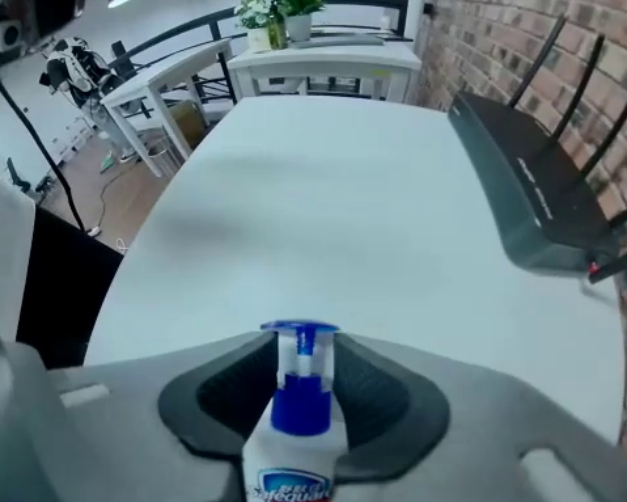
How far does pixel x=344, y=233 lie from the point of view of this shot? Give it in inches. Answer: About 6.3 in.
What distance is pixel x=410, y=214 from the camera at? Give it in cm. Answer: Pixel x=410, y=214 sits about 16.6 cm away.
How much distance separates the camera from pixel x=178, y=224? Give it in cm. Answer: 17.4 cm or so.
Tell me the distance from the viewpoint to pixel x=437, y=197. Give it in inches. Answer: 6.8 in.
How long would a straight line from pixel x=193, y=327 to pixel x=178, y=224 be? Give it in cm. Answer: Just about 10.4 cm.
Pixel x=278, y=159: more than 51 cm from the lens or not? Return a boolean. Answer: false
